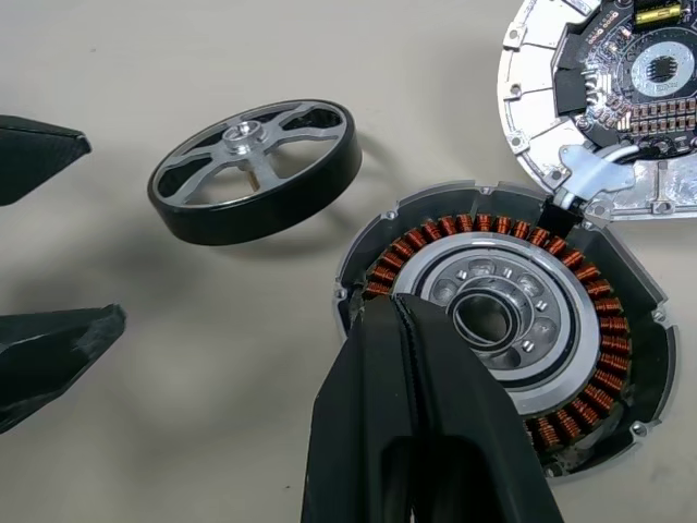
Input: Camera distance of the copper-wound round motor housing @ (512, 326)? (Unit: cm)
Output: about 12.2 cm
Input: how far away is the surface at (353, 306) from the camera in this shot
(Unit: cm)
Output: about 12.9 cm
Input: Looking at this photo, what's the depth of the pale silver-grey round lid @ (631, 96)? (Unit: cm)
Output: about 13.0 cm
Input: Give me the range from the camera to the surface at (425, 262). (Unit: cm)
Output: about 13.3 cm
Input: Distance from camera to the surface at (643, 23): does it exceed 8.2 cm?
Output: yes
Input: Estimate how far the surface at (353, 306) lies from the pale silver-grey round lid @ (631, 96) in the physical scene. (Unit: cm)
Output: about 10.6 cm
